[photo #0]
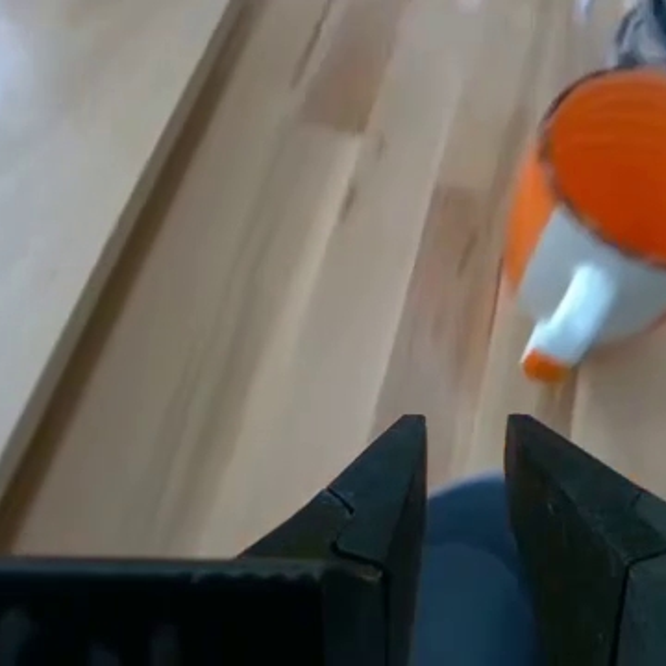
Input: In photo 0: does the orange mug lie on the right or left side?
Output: right
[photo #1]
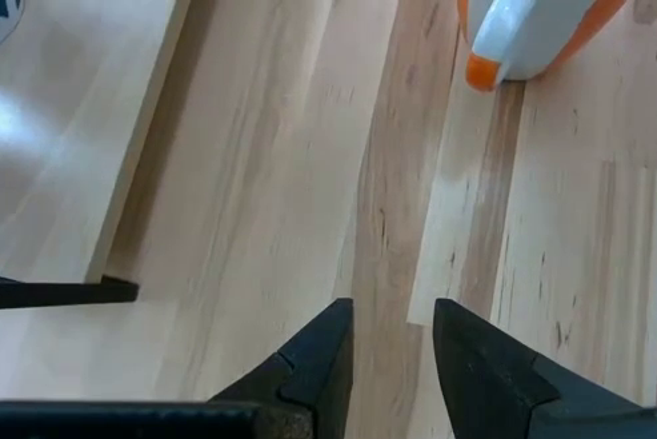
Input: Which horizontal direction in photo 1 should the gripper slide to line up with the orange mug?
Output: right
